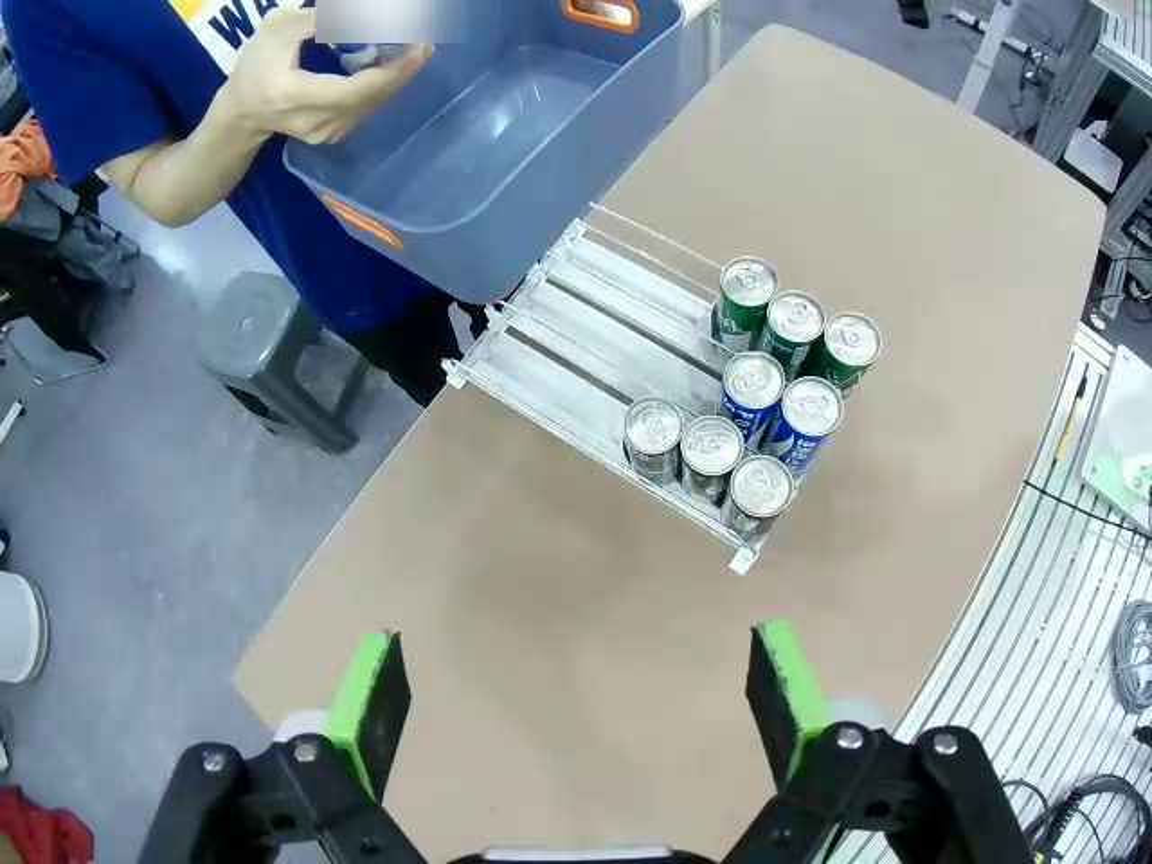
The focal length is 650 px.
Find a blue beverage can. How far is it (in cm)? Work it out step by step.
Pixel: (753, 377)
Endpoints: (722, 389), (778, 404)
Size in the image = sqrt((778 - 722)**2 + (404 - 389)**2) = 58 px
Actual size ~ 4.7 cm
Distance = focal length * actual size / size in the image = 650 * 4.7 / 58 = 52.7 cm
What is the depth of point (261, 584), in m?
1.583
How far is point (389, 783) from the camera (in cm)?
58.4
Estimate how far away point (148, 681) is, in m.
1.519
